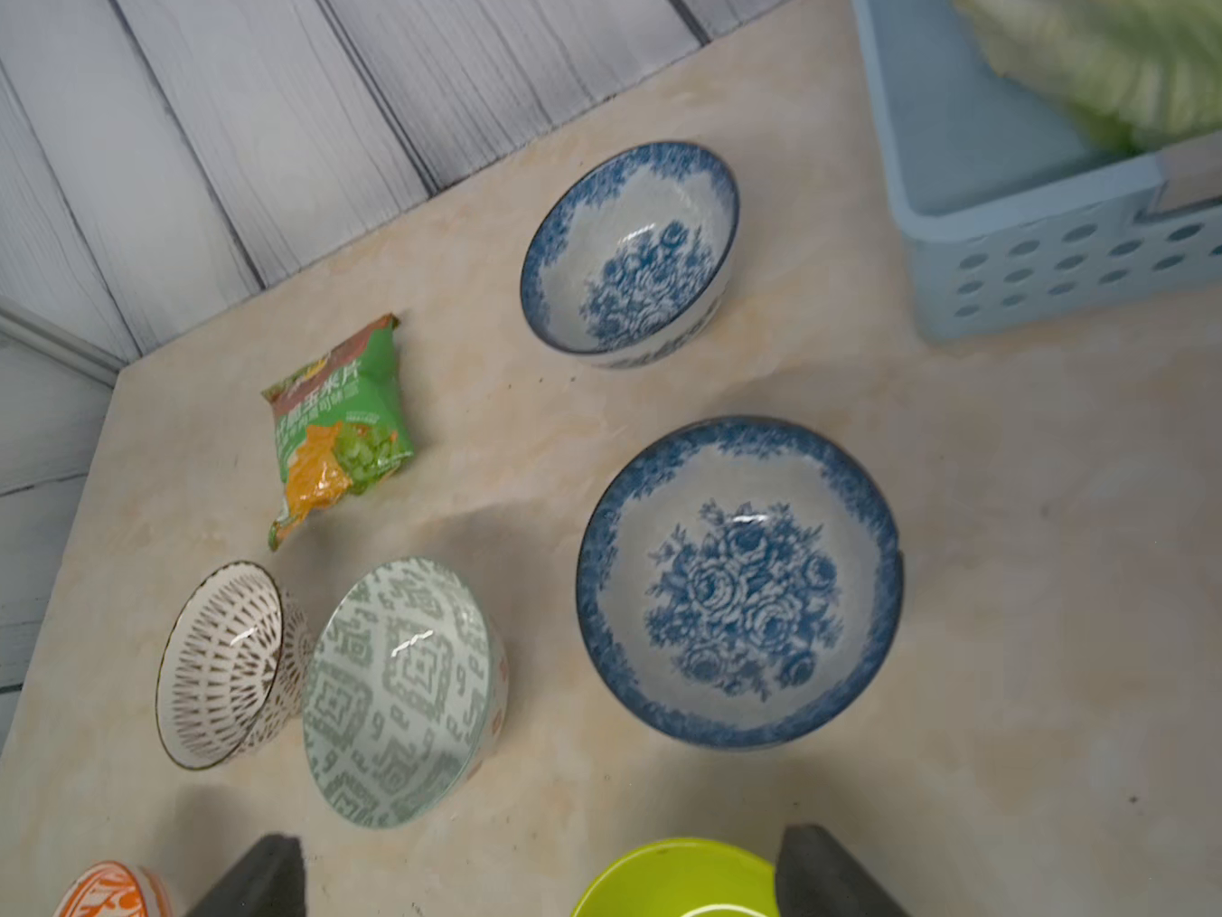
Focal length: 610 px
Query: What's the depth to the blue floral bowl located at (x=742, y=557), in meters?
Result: I'd estimate 0.270m.
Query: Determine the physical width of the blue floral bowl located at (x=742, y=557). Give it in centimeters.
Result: The blue floral bowl located at (x=742, y=557): about 11.8cm.
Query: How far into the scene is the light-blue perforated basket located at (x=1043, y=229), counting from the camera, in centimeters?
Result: About 19.2cm.
